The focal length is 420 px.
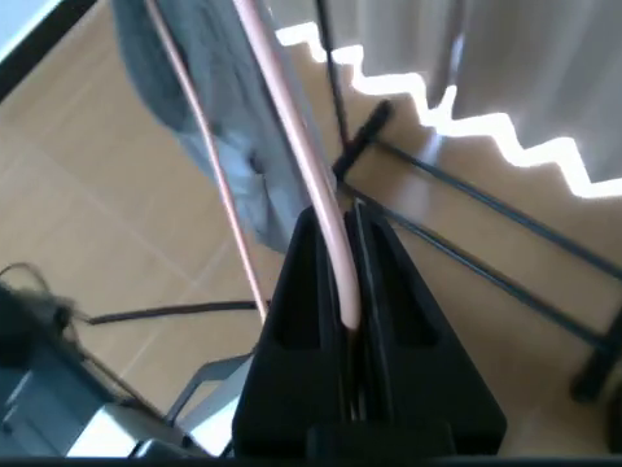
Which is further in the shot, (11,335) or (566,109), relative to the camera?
(566,109)

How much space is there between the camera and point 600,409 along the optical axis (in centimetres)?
83.4

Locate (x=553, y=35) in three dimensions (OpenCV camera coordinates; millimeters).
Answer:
(436, -355, 751)

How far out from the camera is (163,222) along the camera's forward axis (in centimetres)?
117.7

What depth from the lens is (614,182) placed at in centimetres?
94.5

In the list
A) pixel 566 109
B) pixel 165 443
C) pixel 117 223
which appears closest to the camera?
pixel 165 443

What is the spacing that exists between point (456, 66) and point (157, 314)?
955mm

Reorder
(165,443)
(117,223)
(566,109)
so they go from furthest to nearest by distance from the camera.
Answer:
(117,223) > (566,109) > (165,443)

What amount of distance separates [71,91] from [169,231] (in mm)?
648

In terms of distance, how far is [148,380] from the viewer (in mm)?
1065

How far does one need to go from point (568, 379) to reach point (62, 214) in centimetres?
138.8

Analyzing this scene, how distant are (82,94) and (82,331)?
0.771m

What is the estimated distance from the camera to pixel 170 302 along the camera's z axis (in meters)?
1.108

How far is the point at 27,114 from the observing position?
139.6cm

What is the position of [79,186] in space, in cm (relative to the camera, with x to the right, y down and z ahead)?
(-70.6, -14.4, 127.3)

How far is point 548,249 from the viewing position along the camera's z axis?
0.945m

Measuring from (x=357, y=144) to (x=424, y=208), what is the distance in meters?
0.244

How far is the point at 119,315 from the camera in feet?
3.677

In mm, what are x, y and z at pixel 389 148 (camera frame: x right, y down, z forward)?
(200, -217, 1081)

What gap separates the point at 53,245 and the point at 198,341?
1.853 ft

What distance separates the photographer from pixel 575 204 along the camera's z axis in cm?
95.5

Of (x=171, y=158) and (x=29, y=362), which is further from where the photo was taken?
(x=171, y=158)

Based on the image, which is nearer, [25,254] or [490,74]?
[490,74]
